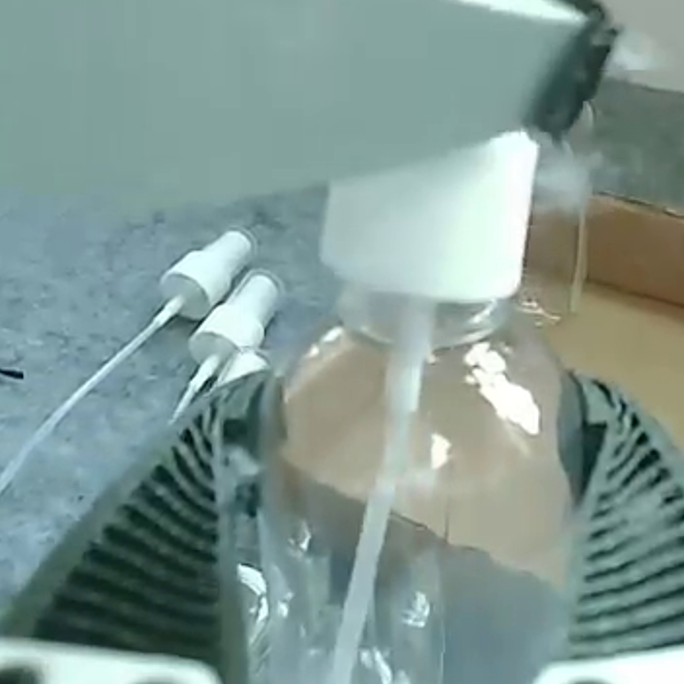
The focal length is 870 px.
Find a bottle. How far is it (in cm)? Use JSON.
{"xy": [420, 447], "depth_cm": 9.7}
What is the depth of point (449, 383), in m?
0.096
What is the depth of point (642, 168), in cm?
41.3
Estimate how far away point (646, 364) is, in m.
0.310
